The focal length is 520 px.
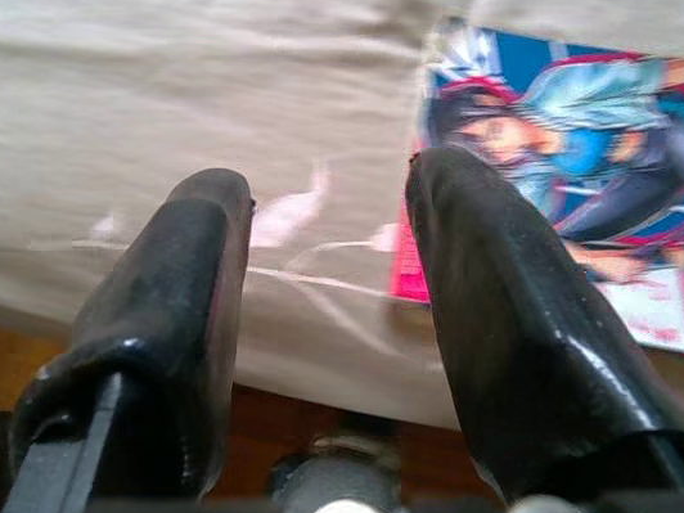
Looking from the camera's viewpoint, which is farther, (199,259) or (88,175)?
(88,175)

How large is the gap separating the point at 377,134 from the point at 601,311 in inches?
8.55

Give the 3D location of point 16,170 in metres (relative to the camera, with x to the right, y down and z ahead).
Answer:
(-0.173, -0.046, 0.258)

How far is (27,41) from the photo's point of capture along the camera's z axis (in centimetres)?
26.1

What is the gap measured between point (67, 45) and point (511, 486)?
294mm

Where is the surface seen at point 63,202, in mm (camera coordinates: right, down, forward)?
(-148, -28, 260)

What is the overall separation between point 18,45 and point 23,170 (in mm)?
68

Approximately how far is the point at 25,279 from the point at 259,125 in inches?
6.05

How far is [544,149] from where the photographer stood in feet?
0.86

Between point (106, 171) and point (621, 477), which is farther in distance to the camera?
point (106, 171)

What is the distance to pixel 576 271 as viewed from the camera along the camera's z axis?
6.4 centimetres

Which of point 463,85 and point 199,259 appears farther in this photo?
point 463,85

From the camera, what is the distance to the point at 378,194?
26.6 cm

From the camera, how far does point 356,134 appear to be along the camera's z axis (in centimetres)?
26.7

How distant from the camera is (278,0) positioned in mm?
269

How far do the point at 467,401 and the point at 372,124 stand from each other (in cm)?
21.2

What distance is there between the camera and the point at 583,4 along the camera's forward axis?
0.905ft

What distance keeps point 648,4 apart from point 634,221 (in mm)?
121

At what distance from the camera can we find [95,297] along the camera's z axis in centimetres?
6.3

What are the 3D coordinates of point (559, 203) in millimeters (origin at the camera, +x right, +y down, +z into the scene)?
(109, -27, 261)

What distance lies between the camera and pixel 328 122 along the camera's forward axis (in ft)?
0.88
